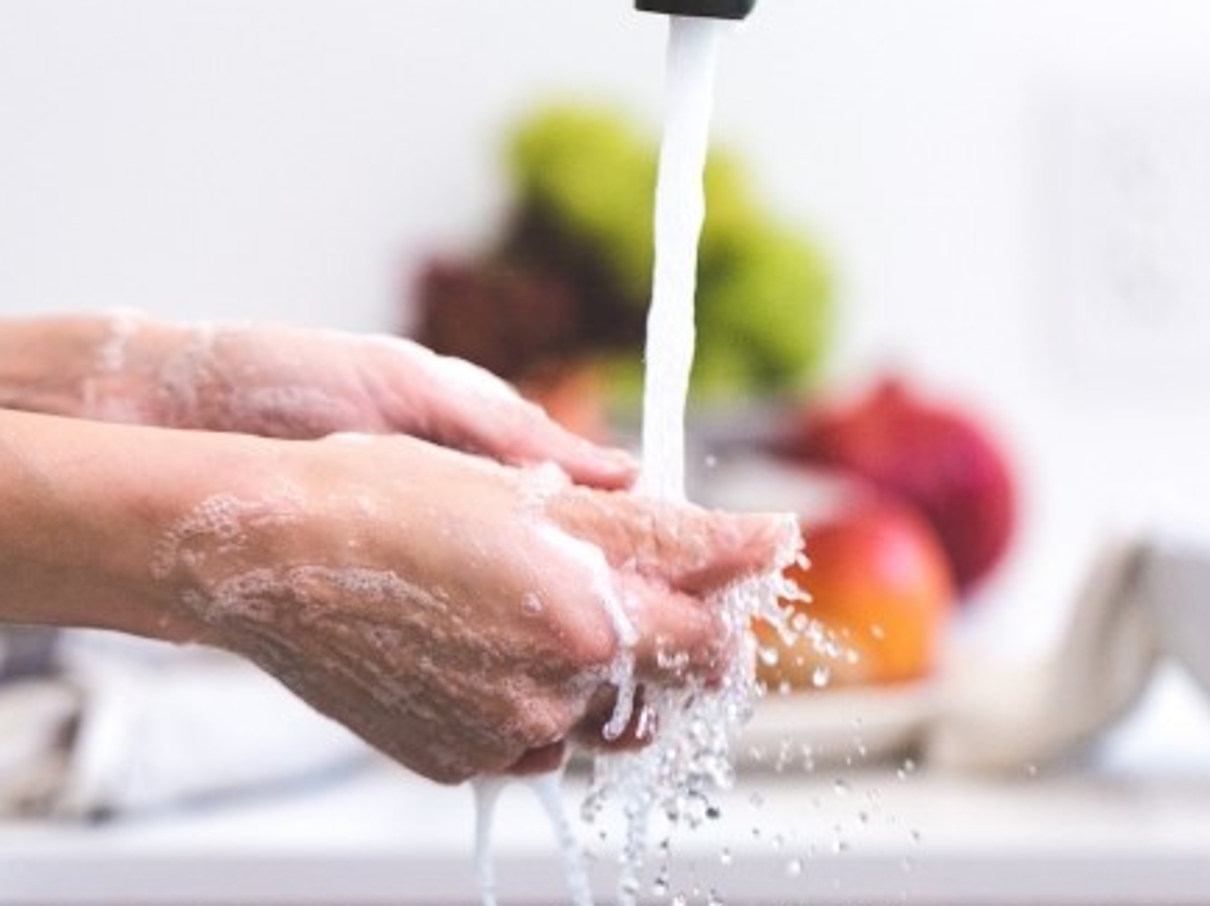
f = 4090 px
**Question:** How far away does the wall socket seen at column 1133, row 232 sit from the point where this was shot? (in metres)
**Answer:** About 1.51m.

